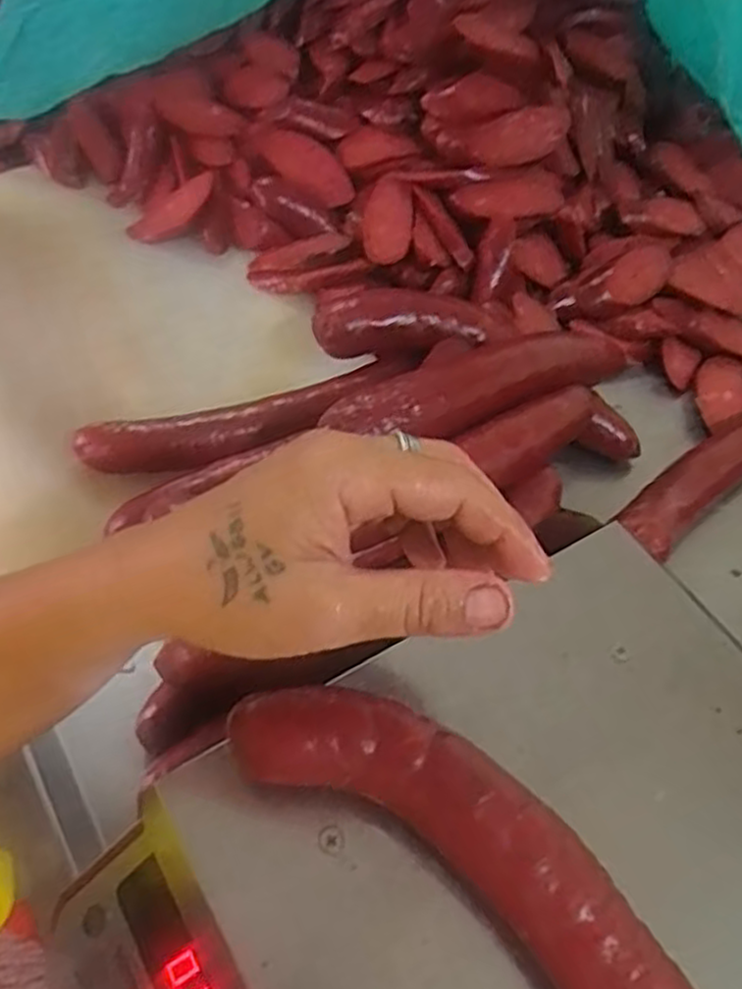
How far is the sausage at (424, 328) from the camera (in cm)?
51.9
